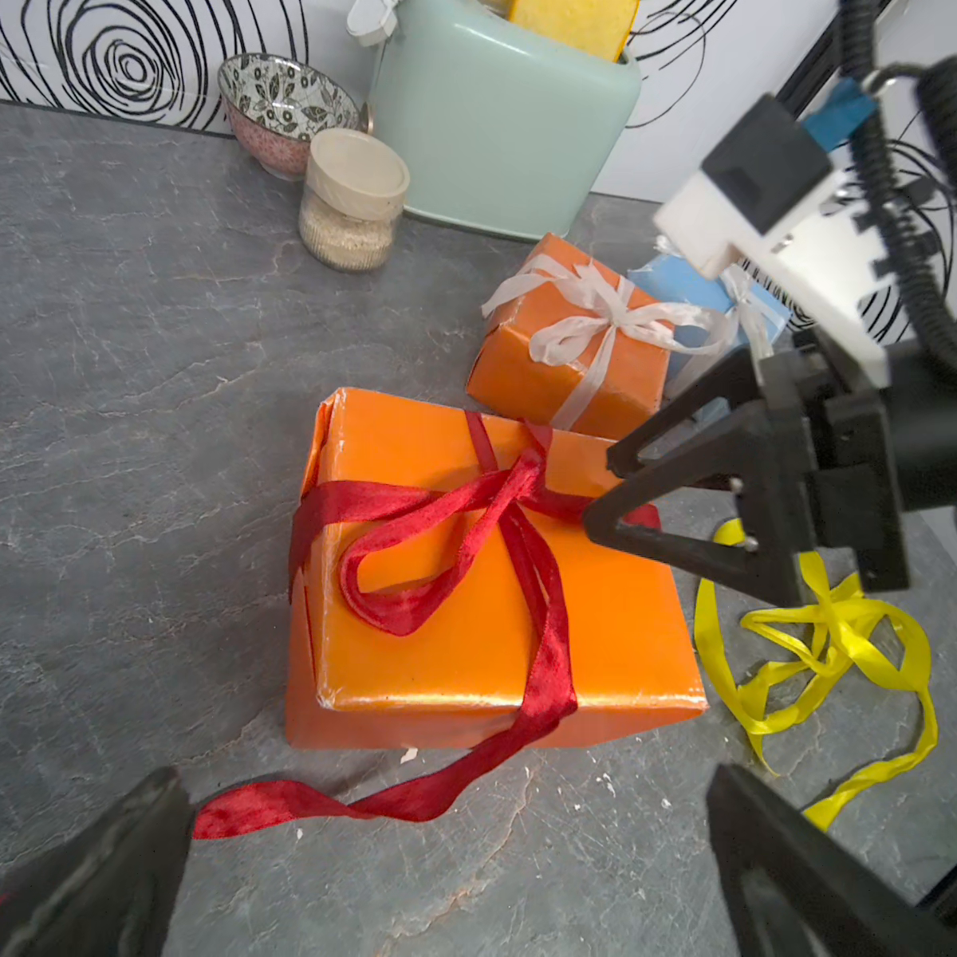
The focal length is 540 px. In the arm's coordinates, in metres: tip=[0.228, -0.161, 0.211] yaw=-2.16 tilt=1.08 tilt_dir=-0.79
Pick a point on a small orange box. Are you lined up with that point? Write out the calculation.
Small orange box: at (513, 374)
Spot straight below the gripper: (290, 830)
Offset right in the image ≈ 0.116 m
Offset up in the image ≈ 0.275 m
Image right, in the arm's axes = (cos(yaw), sin(yaw)) = (cos(-2.16), sin(-2.16)) = (-0.556, -0.831)
Image up, in the arm's axes = (-sin(yaw), cos(yaw)) = (0.831, -0.556)
Move = offset right × image right + offset up × image up = 0.116 × (-0.556, -0.831) + 0.275 × (0.831, -0.556) = (0.164, -0.249) m
Goal = tip + move = (0.228, -0.161) + (0.164, -0.249) = (0.392, -0.410) m
Distance to move = √(0.164² + (-0.249)²) = 0.298 m
Lined up (within 0.02 m)? 0.298 ≥ 0.02, so no
